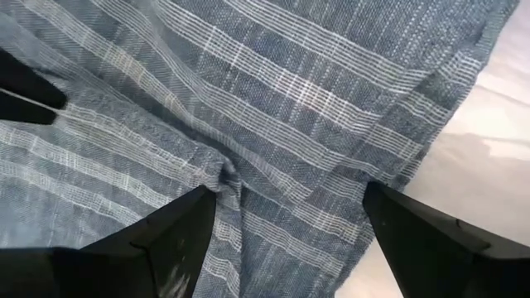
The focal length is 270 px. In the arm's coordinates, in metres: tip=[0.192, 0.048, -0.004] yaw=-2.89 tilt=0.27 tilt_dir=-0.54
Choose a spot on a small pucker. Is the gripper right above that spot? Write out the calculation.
Small pucker: pixel (225, 178)
Going straight down, the gripper lands at: (292, 195)
Gap right in the image: about -0.026 m
Gap up in the image: about 0.007 m
Image right, in the arm's axes = (cos(yaw), sin(yaw)) = (cos(-2.89), sin(-2.89)) = (-0.969, -0.249)
Image up, in the arm's axes = (-sin(yaw), cos(yaw)) = (0.249, -0.969)
Move = gap right * image right + gap up * image up = -0.026 * (-0.969, -0.249) + 0.007 * (0.249, -0.969) = (0.027, 0.000) m
New position = tip + move = (0.192, 0.048) + (0.027, 0.000) = (0.219, 0.048) m
Length of the move = sqrt(0.027^2 + 0.000^2) = 0.027 m
Lined up (within 0.02 m)? 0.027 >= 0.02, so no
